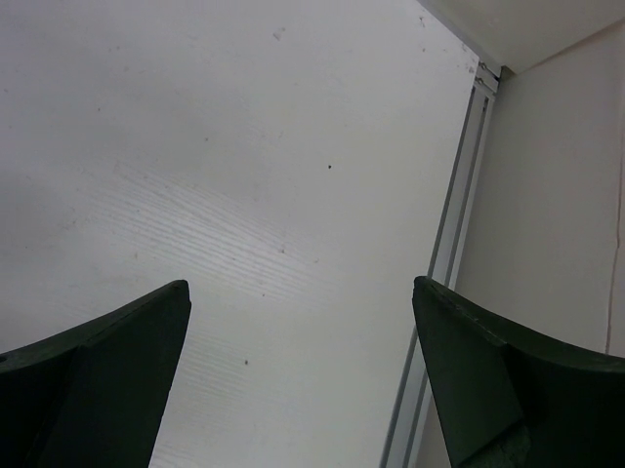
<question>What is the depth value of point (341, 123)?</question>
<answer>roughly 0.421 m</answer>
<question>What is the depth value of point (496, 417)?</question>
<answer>roughly 0.080 m</answer>
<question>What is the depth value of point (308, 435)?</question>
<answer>roughly 0.356 m</answer>
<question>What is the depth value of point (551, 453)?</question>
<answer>roughly 0.065 m</answer>
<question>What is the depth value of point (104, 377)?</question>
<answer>roughly 0.089 m</answer>
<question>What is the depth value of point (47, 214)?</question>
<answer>roughly 0.283 m</answer>
